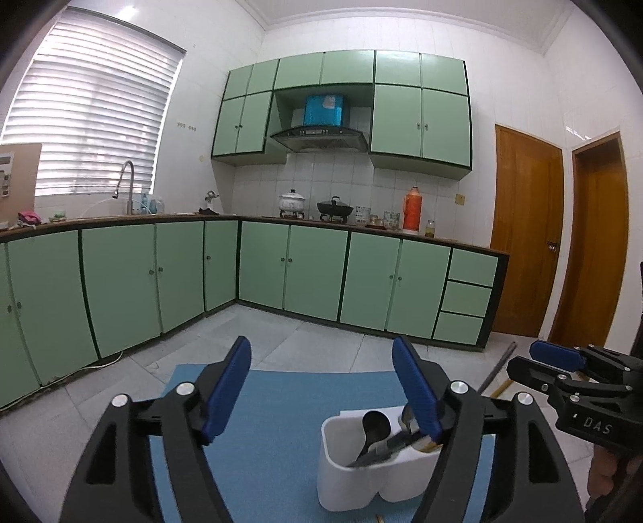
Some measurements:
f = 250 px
Query: Is the wooden door near (527, 229) less than 1.3 m out from the lens?
1) Yes 2) No
Result: 2
Query: What's the range from the camera to the holder near (362, 471)?
1) 0.24 m 2) 0.16 m 3) 0.35 m
Result: 2
Query: What's the length of the vector from pixel (426, 114) to the wooden door near (527, 229)?
1) 0.79 m 2) 1.44 m
Result: 2
Query: Which is nearer in depth, pixel (426, 114) or pixel (339, 177)?
1) pixel (339, 177) 2) pixel (426, 114)
Result: 2
Query: From the camera's viewpoint, is pixel (469, 134) closer in than pixel (345, 377)?
1) Yes 2) No
Result: 2
Query: Work out whether pixel (195, 108) or pixel (390, 73) is the more distant one.
1) pixel (390, 73) 2) pixel (195, 108)
Result: 2
